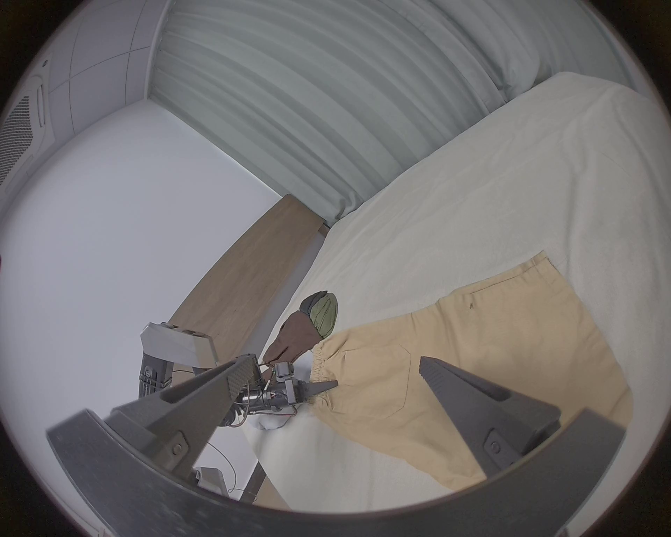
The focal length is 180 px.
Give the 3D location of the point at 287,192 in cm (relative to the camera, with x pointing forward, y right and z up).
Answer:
(139.3, -38.5, 62.2)

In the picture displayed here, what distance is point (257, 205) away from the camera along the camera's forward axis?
1290 millimetres

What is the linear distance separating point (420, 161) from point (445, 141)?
188mm

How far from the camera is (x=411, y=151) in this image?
0.903 m

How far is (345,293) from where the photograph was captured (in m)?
0.607

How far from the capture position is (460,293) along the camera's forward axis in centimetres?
23.7

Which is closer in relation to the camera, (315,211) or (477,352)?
(477,352)

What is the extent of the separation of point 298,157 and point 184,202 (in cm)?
85.5

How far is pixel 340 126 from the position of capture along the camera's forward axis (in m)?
0.920

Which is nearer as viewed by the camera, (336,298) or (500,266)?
(500,266)

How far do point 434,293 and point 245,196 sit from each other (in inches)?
55.89

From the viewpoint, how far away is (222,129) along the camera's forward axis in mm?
1066

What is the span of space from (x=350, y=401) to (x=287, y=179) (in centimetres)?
143.7

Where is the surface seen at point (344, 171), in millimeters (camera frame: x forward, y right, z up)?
(1159, 65, 674)

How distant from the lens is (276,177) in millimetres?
1300

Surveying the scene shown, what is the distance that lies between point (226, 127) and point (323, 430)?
181.6 centimetres

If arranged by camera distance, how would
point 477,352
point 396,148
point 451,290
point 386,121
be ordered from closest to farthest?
point 477,352 → point 451,290 → point 386,121 → point 396,148

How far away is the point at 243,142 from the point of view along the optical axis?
1.129 m

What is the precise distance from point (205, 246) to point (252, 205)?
1.592 feet

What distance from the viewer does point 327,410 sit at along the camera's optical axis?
0.275 m

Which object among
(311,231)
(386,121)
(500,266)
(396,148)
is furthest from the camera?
(311,231)

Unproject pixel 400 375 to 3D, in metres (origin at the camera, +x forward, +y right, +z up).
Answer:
(0.248, 0.101, -0.165)

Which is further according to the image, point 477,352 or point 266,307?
point 266,307
